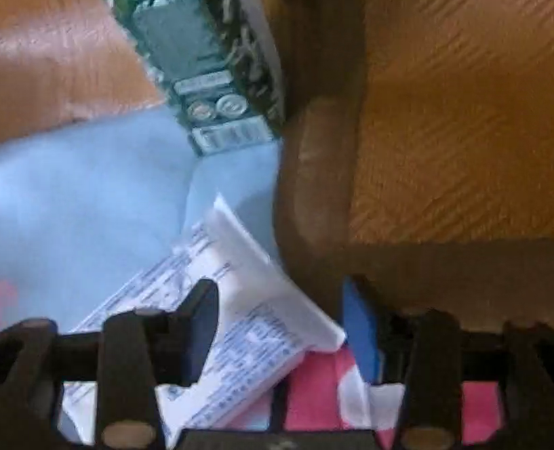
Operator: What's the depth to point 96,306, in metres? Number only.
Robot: 0.201
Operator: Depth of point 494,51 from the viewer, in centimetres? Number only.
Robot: 19.5
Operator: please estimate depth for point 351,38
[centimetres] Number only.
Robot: 22.4
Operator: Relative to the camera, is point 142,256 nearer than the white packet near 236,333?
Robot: no
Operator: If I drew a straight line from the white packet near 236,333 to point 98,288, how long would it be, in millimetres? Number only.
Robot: 67
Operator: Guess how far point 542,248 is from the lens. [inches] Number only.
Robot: 6.0
